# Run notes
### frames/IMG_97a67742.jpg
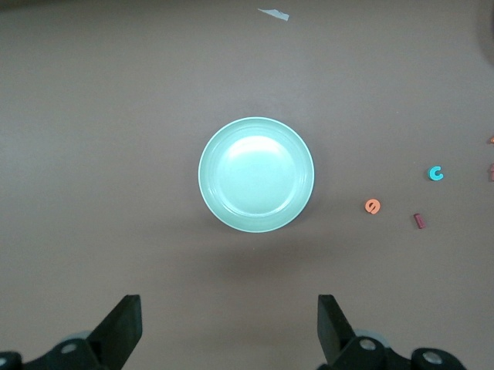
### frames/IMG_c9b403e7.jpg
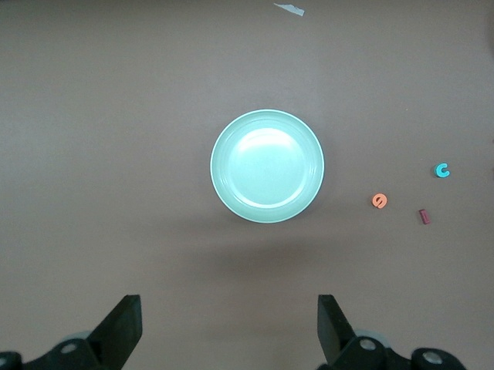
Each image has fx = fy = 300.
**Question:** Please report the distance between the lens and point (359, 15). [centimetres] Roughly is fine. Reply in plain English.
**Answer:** In camera coordinates, point (359, 15) has a depth of 51 cm.

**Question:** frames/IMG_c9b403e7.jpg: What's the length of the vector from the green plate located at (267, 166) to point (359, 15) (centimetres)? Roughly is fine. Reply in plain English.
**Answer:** In the real scene, the green plate located at (267, 166) and point (359, 15) are separated by 30 cm, point to point.

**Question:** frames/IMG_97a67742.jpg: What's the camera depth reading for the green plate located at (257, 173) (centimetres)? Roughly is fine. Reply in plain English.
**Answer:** Measured from the camera, the green plate located at (257, 173) is 53 cm away.

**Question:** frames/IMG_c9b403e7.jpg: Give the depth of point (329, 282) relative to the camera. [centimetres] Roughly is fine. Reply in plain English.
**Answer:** Point (329, 282) is at a depth of 56 cm.

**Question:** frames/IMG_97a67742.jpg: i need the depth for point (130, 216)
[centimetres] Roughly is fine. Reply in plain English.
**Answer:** The distance between the lens and point (130, 216) is 55 cm.

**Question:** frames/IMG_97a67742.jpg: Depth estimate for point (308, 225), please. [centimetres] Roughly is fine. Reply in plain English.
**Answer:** The scene depth at point (308, 225) is 54 cm.

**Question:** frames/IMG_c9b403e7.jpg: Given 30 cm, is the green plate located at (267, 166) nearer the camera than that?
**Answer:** nope

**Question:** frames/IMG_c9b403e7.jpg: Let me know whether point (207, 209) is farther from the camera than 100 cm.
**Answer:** nope

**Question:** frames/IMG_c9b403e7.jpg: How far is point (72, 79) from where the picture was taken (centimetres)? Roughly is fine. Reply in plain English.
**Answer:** Relative to the camera, point (72, 79) sits at a depth of 54 cm.

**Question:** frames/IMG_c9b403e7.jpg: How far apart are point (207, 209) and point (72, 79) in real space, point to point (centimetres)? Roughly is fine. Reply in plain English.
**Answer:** The 3D distance between point (207, 209) and point (72, 79) comes to 34 cm.

